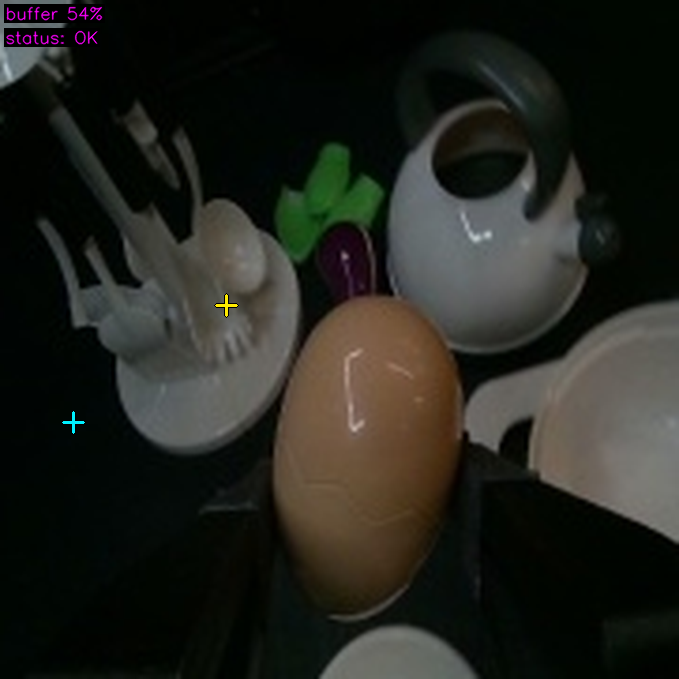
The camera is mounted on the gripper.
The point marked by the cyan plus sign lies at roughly 0.402 m from the camera.
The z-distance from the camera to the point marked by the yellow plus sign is 0.353 m.
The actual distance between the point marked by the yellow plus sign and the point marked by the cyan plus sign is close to 0.137 m.
